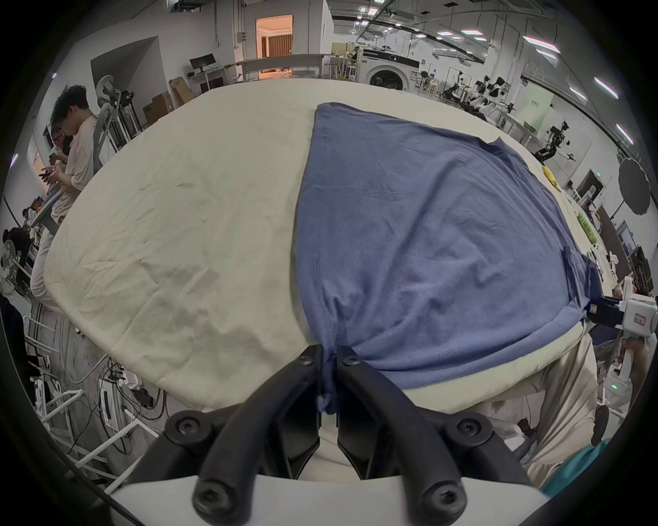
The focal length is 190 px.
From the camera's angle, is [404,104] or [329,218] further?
[404,104]

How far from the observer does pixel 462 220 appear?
0.214 m

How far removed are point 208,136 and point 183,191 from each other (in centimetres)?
16.9

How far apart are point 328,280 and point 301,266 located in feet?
0.087

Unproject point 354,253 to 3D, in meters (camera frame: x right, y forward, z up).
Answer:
(0.024, 0.182, 0.009)

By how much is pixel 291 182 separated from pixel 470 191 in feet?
0.867

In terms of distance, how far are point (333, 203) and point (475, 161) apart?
33.8cm

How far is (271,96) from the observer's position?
0.393 m

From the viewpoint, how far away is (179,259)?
0.144 metres

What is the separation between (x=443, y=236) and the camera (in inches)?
8.00

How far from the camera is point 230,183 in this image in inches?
7.40

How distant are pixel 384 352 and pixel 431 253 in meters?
0.118

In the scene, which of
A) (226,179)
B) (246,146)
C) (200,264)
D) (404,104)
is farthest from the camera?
(404,104)

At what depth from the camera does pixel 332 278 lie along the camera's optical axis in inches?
6.64

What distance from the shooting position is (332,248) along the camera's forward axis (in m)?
0.182

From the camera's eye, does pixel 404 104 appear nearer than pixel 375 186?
No

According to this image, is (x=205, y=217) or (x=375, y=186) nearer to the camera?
(x=205, y=217)

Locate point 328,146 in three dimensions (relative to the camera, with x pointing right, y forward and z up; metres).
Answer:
(-0.001, 0.244, 0.165)

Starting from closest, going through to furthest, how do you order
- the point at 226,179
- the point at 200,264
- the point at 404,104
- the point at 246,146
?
the point at 200,264, the point at 226,179, the point at 246,146, the point at 404,104

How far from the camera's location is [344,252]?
0.181 metres

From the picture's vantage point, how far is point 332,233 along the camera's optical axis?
0.189m

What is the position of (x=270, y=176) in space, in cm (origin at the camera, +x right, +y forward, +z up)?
(-6.8, 20.1, 10.0)

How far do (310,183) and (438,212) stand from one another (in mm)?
161
